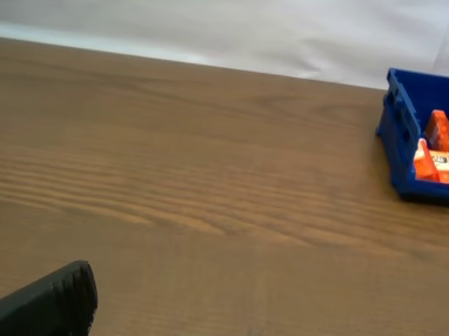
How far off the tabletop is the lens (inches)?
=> 9.7 in
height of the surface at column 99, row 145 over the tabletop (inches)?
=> 0.0 in
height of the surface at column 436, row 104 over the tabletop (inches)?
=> 1.7 in
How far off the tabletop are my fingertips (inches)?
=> 6.4 in
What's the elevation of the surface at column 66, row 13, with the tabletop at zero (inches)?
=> 2.2 in
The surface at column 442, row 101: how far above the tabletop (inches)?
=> 1.9 in
